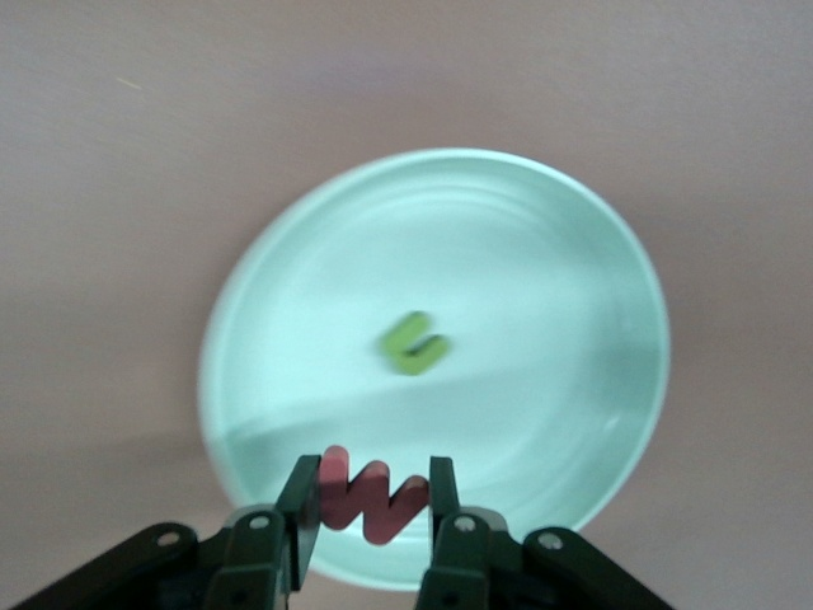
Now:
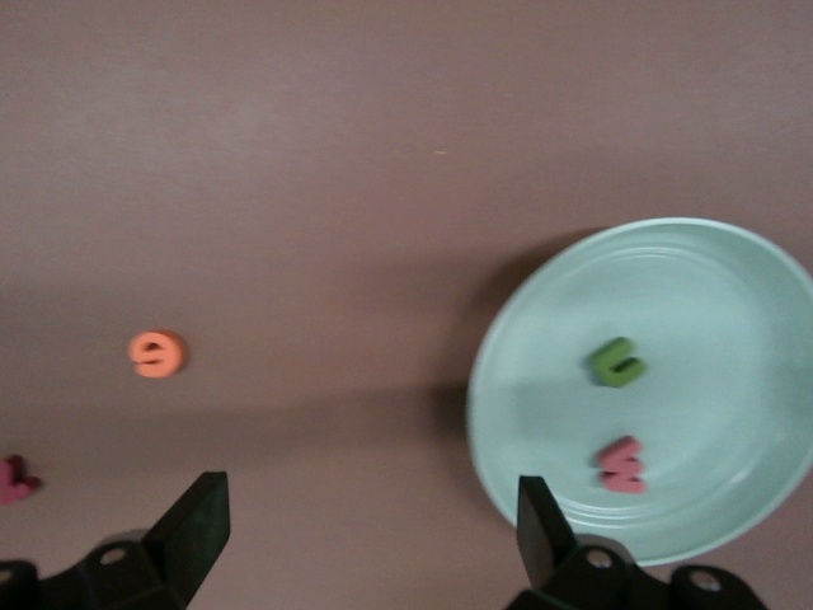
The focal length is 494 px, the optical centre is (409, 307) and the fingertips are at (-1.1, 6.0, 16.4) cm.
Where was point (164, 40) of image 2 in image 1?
out of view
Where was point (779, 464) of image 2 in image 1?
[614, 448]
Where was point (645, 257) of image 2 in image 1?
[437, 207]
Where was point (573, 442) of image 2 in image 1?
[372, 449]
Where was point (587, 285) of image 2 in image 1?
[362, 247]
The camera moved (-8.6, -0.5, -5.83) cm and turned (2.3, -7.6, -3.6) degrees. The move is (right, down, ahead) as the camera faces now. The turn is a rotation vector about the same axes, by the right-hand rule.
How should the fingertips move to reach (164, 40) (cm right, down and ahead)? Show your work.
Match in image 1: out of view, so can't triangulate
Depth ≈ 23.7 cm
Right of the camera ≈ -11.9 cm
Down from the camera ≈ -13.0 cm
Offset = (right, down, depth) − fingertips = (-11.9, -13.0, 23.7) − (-1.1, 6.0, 16.4) = (-10.8, -19.0, 7.3) cm
Would closing now pinch that exact spot? no
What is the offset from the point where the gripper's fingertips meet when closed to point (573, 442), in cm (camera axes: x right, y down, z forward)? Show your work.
Match in image 1: (372, 449)
Lens distortion: small
Corrected for the turn = (372, 449) rotated by (-2.3, 7.6, 3.6) degrees = (428, 470)
Parallax in x = 428 − 573 = -145 px
Pixels from centre = 428 − 409 = 19 px
Depth = (focal length × move right − pixels from centre × move ahead) ÷ parallax = (494 × (-8.6) − 19 × (-5.83)) ÷ (-145) = (-4248.4 − (-110.77)) ÷ (-145) = -4137.63 ÷ (-145) = 28.5 cm
Right of the camera = (x − centre x) × depth ÷ focal length = (573 − 409) × 28.5 ÷ 494 = 9.5 cm
Down from the camera = (y − centre y) × depth ÷ focal length = (442 − 307) × 28.5 ÷ 494 = 7.8 cm
Offset = (right, down, depth) − fingertips = (9.5, 7.8, 28.5) − (-1.1, 6.0, 16.4) = (10.6, 1.8, 12.1) cm
Would closing now pinch that exact spot? no
